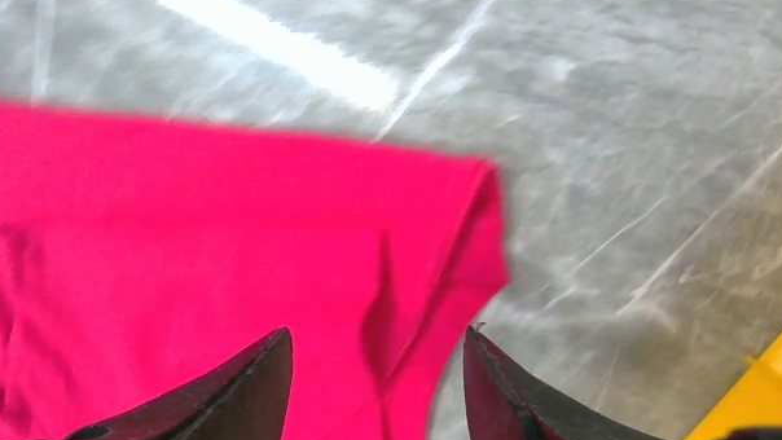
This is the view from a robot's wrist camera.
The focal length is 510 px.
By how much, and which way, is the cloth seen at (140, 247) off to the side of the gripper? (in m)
0.108 m to the left

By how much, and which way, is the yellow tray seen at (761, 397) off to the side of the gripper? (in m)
0.134 m to the right

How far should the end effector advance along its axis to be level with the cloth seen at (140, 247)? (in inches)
2.8 in

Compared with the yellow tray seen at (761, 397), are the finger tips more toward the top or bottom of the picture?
top

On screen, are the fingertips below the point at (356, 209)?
yes

